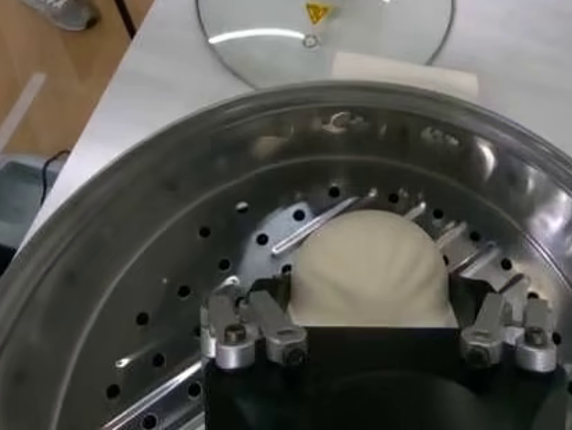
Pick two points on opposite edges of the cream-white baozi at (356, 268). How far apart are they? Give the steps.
Real size: about 7.8 cm
Edge pixels: (292, 268), (446, 268)
Size in the image = 446 - 292 = 154 px
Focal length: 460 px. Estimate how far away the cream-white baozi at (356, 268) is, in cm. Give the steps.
Depth = focal length * real size / size in the image = 460 * 7.8 / 154 = 23.3 cm
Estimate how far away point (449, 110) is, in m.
0.217
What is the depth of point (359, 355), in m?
0.149
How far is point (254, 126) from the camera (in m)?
0.223
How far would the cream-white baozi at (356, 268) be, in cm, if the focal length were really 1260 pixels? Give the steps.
Depth = focal length * real size / size in the image = 1260 * 7.8 / 154 = 63.8 cm
